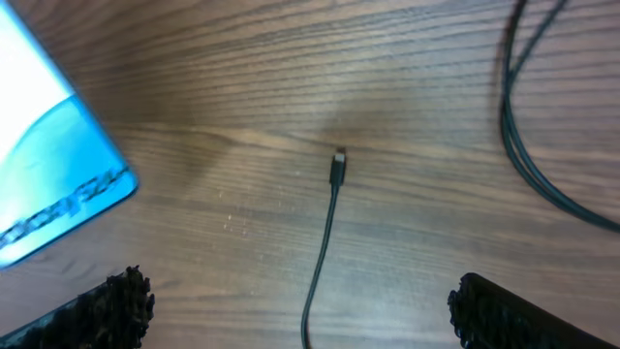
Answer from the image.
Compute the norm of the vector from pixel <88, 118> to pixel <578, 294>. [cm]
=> 34.9 cm
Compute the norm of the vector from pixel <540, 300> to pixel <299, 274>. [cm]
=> 19.8 cm
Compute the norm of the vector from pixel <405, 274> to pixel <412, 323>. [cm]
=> 4.8 cm
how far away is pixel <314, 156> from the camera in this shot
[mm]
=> 267 mm
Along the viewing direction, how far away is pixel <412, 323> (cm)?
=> 27.8 cm
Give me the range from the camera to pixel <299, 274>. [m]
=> 0.295 m
